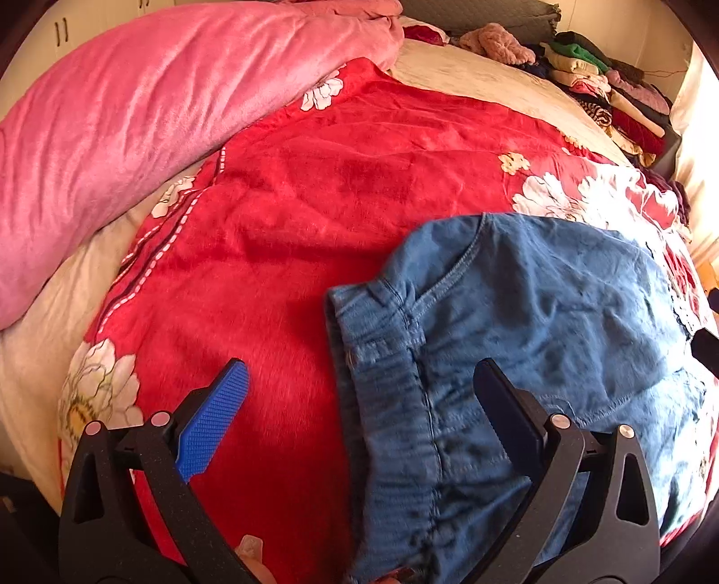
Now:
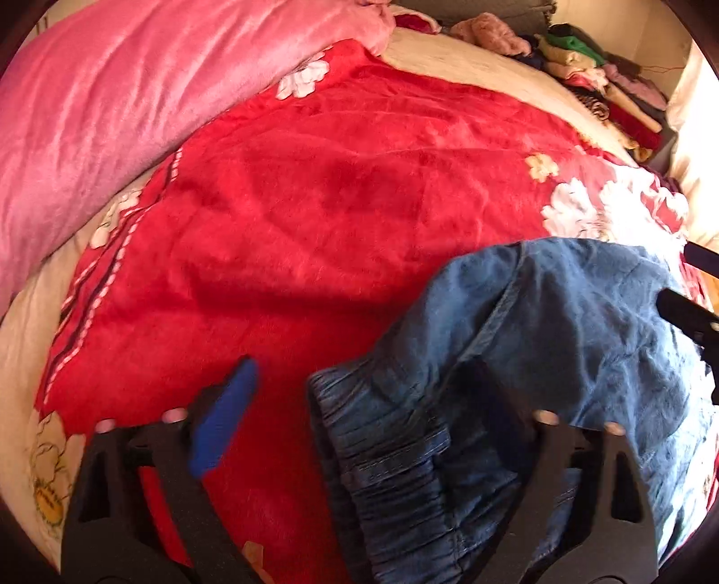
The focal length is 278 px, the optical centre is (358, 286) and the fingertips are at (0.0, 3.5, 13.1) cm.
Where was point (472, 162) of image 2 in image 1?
[451, 159]
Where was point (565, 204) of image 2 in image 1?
[535, 193]
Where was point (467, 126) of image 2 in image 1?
[456, 132]
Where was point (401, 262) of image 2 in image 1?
[394, 227]
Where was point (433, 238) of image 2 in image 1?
[417, 212]
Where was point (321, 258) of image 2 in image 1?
[337, 223]
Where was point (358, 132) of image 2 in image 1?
[366, 139]
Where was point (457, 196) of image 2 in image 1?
[437, 184]
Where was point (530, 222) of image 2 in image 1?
[499, 204]
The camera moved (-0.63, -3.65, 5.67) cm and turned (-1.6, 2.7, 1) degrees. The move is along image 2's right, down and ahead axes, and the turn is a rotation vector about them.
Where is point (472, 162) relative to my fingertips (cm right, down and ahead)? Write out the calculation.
Same point in image 1: (451, 159)
Lens distortion: large, but it mostly cancels out here
Without the rotation = (451, 159) rotated by (1.6, -2.7, -1) degrees = (435, 150)
Shift in x = 435 - 472 = -37 px
Pixels from centre = 435 - 358 = 77 px
Depth = (focal length · move right - pixels from centre · move ahead) / shift = (278 · (-0.63) - 77 · 5.67) / (-37) = (-175.14 - 436.59) / (-37) = -611.73 / (-37) = 16.5 cm
Right of the camera ≈ 7.9 cm
Down from the camera ≈ -8.5 cm
From the fingertips = (right, down, depth) - fingertips = (7.9, -8.5, 16.5) - (0.0, 3.5, 13.1) = (7.9, -12.0, 3.4) cm
Between the fingers? no
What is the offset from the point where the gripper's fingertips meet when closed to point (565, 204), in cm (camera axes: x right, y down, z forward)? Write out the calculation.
Same point in image 1: (535, 193)
Lens distortion: too large to triangulate
Depth by eye ≈ 17.8 cm
Right of the camera ≈ 17.4 cm
Down from the camera ≈ -6.9 cm
From the fingertips = (right, down, depth) - fingertips = (17.4, -6.9, 17.8) - (0.0, 3.5, 13.1) = (17.4, -10.4, 4.7) cm
Between the fingers? no
